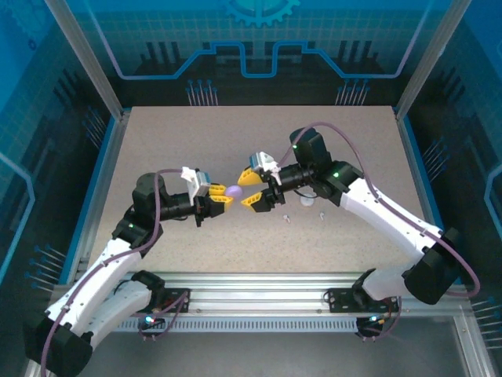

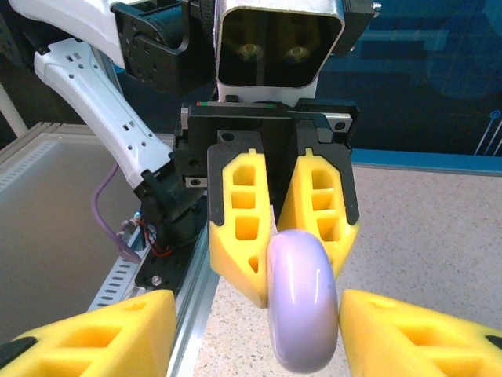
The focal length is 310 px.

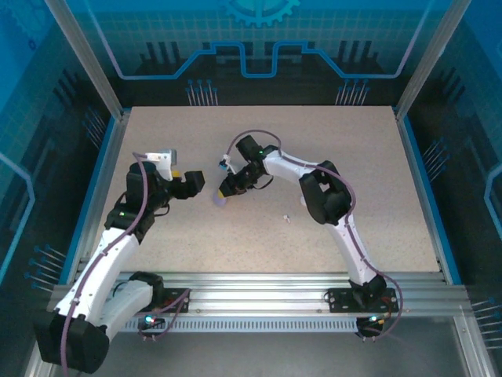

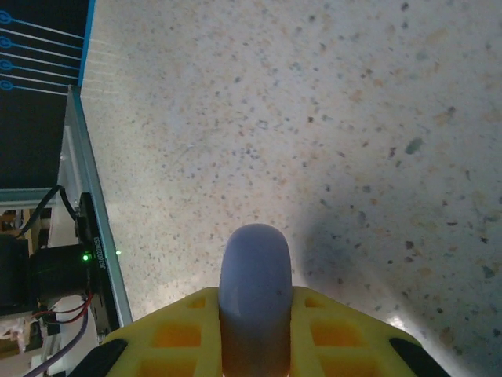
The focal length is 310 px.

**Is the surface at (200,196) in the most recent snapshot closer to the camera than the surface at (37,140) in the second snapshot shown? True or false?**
true

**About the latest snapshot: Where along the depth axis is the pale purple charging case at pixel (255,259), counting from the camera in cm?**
~8.0 cm

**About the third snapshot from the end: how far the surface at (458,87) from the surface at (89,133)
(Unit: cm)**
~84.8 cm

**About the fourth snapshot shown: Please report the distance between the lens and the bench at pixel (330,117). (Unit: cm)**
~11.3 cm

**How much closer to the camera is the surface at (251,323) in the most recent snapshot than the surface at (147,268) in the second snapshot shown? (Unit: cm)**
38.5 cm

